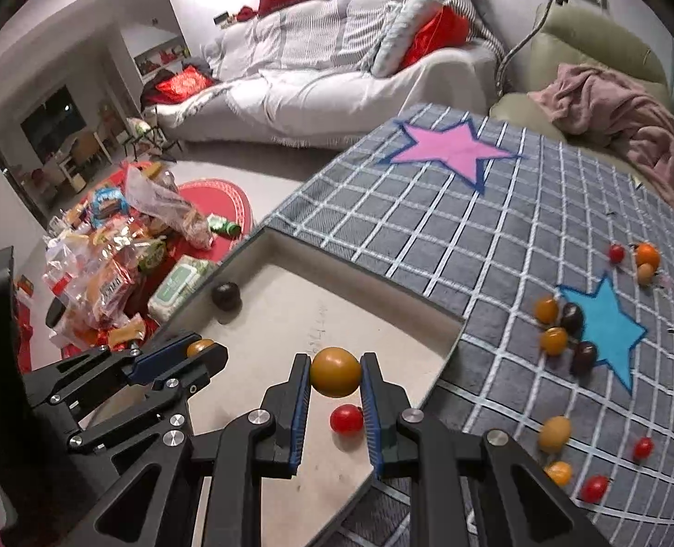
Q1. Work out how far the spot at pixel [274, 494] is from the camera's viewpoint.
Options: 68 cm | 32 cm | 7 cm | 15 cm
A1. 15 cm

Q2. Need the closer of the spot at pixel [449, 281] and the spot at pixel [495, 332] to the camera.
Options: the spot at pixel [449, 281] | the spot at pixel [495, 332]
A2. the spot at pixel [495, 332]

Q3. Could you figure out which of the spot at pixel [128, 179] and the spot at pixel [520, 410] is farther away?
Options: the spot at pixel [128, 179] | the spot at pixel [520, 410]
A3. the spot at pixel [128, 179]

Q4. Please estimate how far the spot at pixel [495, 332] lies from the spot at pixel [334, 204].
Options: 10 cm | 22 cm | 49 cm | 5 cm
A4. 22 cm

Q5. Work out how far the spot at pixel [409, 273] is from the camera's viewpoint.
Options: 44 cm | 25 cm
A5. 25 cm

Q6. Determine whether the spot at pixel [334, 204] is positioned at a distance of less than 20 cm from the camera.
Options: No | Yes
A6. No

